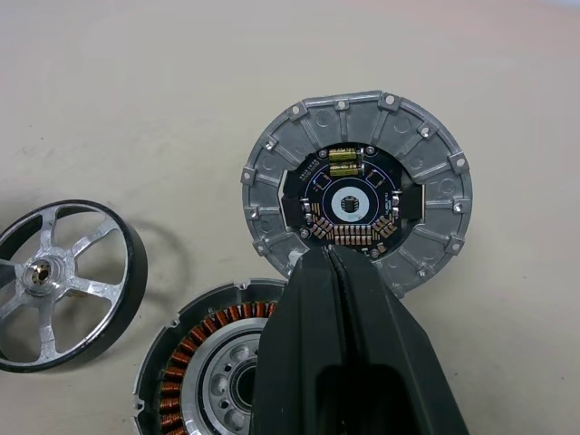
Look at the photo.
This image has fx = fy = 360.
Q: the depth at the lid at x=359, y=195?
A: 5.8 inches.
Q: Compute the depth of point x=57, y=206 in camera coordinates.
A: 7.1 inches.
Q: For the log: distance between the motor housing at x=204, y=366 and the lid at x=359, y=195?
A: 3.8 inches.
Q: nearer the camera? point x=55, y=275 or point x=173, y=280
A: Point x=55, y=275.
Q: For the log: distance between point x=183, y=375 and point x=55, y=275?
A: 3.0 inches.
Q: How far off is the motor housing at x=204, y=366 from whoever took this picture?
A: 5.8 inches.
